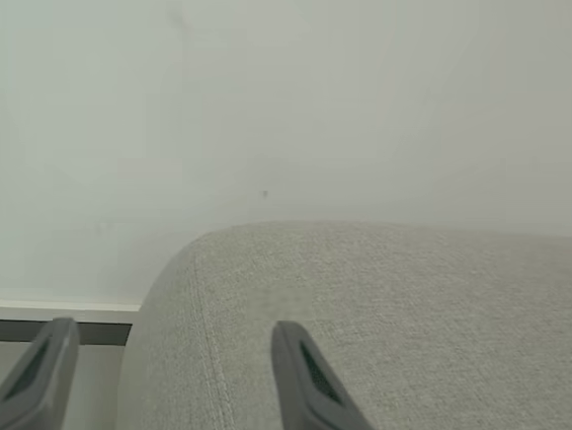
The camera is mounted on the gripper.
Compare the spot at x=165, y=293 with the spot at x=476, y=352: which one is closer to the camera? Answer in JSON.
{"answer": "spot at x=476, y=352"}
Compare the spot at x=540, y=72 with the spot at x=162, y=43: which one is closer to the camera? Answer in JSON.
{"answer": "spot at x=162, y=43"}
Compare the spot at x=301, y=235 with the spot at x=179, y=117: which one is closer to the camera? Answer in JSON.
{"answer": "spot at x=301, y=235"}
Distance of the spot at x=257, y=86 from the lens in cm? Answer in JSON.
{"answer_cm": 56.8}
